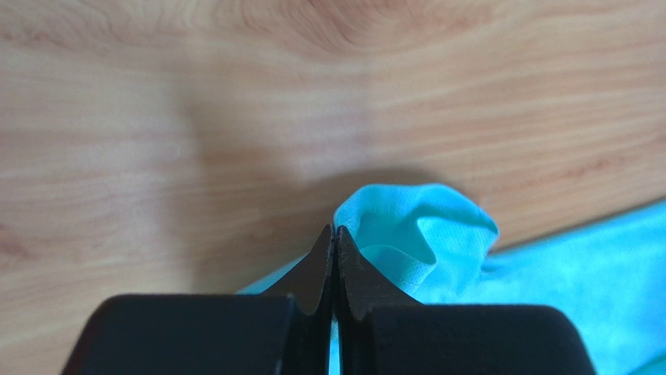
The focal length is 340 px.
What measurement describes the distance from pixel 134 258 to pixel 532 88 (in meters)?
0.225

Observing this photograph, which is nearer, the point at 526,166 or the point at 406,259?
the point at 406,259

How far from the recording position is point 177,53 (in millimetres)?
129

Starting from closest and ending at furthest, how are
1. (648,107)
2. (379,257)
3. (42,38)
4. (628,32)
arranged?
1. (42,38)
2. (379,257)
3. (628,32)
4. (648,107)

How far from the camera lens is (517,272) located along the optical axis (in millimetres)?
241

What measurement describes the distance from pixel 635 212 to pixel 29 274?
387 millimetres

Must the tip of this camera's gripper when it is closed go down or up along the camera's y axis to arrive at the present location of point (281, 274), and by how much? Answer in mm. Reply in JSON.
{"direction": "down", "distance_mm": 24}

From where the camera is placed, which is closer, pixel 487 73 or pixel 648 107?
pixel 487 73

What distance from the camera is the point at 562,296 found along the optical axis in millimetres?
272

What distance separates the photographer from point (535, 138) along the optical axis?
0.672 ft

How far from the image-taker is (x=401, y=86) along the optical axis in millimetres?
165

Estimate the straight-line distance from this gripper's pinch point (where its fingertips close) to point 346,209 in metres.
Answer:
0.025

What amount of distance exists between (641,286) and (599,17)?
0.259 metres

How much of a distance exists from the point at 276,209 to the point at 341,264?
0.244ft

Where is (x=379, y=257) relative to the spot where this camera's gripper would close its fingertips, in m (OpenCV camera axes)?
(0.023, 0.016, 0.030)

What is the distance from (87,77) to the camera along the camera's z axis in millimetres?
122

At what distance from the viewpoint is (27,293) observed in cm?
14.0

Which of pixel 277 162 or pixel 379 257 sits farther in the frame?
pixel 379 257

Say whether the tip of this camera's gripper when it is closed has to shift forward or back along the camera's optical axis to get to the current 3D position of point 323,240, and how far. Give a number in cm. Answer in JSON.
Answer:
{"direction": "back", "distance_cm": 2.7}

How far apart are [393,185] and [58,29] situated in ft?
0.493

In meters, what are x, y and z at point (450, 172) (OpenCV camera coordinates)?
(0.064, -0.010, 0.192)

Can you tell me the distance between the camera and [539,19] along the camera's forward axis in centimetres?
17.8

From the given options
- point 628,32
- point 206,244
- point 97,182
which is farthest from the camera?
point 628,32

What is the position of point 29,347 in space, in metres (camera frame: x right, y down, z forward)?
(-0.136, 0.069, 0.148)

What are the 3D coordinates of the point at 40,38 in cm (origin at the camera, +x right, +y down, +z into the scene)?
(-10.2, -5.2, 11.4)

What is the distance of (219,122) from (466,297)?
0.620 ft

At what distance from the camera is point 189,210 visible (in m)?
0.151
